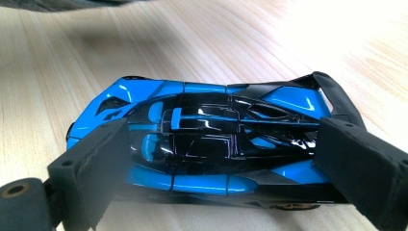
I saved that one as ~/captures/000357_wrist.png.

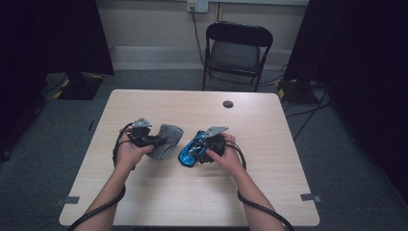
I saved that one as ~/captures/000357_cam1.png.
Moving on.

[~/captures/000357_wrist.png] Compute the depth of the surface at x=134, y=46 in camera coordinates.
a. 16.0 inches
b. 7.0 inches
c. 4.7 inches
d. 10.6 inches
b
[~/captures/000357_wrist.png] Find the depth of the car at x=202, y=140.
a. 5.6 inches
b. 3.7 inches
b
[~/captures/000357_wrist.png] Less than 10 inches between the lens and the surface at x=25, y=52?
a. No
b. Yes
b
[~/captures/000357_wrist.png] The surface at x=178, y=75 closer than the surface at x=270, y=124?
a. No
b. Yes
a
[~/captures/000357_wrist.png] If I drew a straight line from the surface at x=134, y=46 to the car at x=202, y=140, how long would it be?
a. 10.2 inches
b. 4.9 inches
b
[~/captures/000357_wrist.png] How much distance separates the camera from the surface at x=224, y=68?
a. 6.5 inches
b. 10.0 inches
a
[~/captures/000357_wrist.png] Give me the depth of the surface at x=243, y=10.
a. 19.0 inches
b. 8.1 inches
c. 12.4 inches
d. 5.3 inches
b
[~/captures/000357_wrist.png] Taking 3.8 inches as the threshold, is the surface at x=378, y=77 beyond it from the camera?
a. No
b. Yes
b
